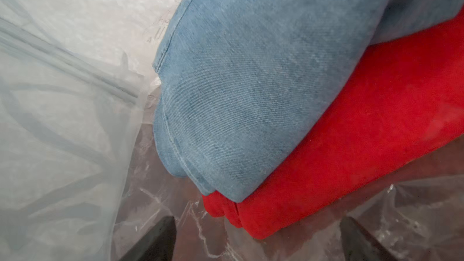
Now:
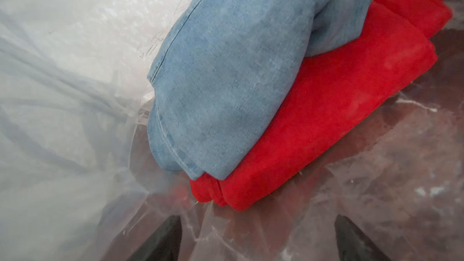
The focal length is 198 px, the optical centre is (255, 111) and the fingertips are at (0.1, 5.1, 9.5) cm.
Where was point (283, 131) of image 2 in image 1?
[323, 150]
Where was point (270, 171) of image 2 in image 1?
[302, 199]
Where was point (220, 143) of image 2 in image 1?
[238, 160]
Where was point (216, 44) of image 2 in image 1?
[231, 29]
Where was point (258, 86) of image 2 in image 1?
[291, 91]
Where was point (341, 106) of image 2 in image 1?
[415, 124]
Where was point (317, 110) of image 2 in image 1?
[376, 126]
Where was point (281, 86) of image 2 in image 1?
[326, 93]
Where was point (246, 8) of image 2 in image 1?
out of view
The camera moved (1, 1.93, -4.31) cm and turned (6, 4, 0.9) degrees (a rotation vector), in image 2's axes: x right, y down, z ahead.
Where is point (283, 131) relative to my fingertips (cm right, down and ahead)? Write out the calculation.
Same point in image 1: (323, 150)
Lens distortion: small
With the camera's turn undone = (323, 150) rotated by (-6, -4, -0.9) degrees = (310, 170)
Parallax in y = 170 - 131 = 39 px
Pixels from centre = 170 - 111 = 59 px
Depth = (focal length × move down - pixels from centre × move ahead) / parallax = (198 × 1.93 - 59 × (-4.31)) / 39 = (382.14 - (-254.29)) / 39 = 636.43 / 39 = 16.3 cm
Right of the camera = (x - centre x) × depth / focal length = (283 - 255) × 16.3 / 198 = 2.3 cm
Down from the camera = (y - centre y) × depth / focal length = (131 - 111) × 16.3 / 198 = 1.6 cm
Offset = (right, down, depth) - fingertips = (2.3, 1.6, 16.3) - (0.1, 5.1, 9.5) = (2.2, -3.5, 6.8) cm
Is that point where the fingertips would close? no
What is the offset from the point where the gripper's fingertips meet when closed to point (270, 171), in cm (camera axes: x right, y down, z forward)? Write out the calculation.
Same point in image 1: (302, 199)
Lens distortion: small
With the camera's turn undone = (302, 199) rotated by (-6, -4, -0.9) degrees = (291, 223)
Parallax in y = 223 - 171 = 52 px
Pixels from centre = 223 - 111 = 112 px
Depth = (focal length × move down - pixels from centre × move ahead) / parallax = (198 × 1.93 - 112 × (-4.31)) / 52 = (382.14 - (-482.72)) / 52 = 864.86 / 52 = 16.6 cm
Right of the camera ≈ 1.3 cm
Down from the camera ≈ 4.6 cm
Offset = (right, down, depth) - fingertips = (1.3, 4.6, 16.6) - (0.1, 5.1, 9.5) = (1.2, -0.5, 7.1) cm
Is that point where the fingertips would close? no
